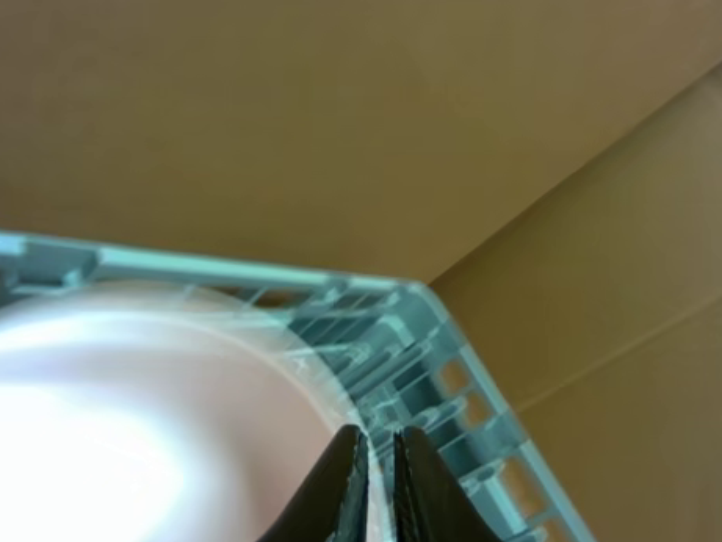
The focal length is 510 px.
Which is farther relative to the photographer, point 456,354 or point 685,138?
point 685,138

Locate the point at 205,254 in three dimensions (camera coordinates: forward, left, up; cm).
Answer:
(36.5, 11.0, 1.2)

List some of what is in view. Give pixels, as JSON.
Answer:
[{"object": "pink bowl", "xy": [118, 440]}]

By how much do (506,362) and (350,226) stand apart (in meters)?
0.313

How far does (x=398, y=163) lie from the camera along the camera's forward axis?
384 millimetres

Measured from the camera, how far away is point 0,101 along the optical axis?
0.682 feet

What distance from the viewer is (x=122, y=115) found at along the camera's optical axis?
23.9 cm

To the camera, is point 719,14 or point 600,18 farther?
point 719,14

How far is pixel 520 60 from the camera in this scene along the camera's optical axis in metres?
0.344

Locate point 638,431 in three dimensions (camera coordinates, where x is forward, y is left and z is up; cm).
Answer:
(54.2, -30.2, -17.5)

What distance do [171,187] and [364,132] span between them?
0.124m

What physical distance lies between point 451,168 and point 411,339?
0.518 feet

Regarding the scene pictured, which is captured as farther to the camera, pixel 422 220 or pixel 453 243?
pixel 453 243

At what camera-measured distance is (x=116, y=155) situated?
0.844ft

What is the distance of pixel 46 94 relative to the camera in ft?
0.704

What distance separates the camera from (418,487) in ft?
0.223

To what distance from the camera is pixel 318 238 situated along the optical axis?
1.387ft

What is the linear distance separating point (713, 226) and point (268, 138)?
50.3 centimetres
